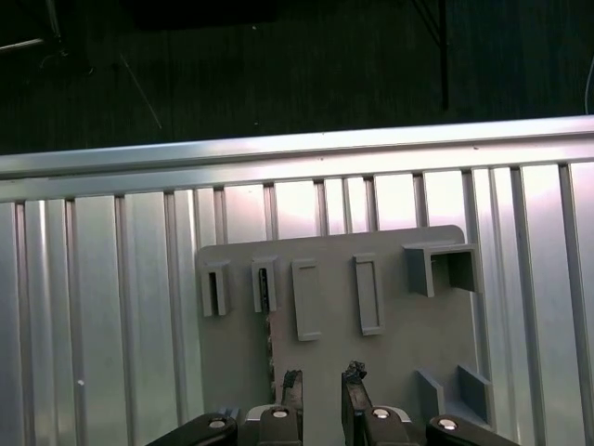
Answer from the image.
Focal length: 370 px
Seen from the camera, the surface at (25, 22) lies at a depth of 107.5 cm.
The surface at (495, 74) appears at a camera distance of 111.1 cm.
Seen from the camera, the surface at (60, 82) lies at a depth of 109.0 cm.
Straight-line distance, the surface at (25, 22) to the surface at (490, 289): 139.6 cm.
The camera sees the surface at (171, 337) at a depth of 28.5 cm.
The distance between the lens and the surface at (19, 85) is 109.1 cm.
Between the surface at (508, 32) and the surface at (490, 289), the greater distance from the camera belongs to the surface at (508, 32).
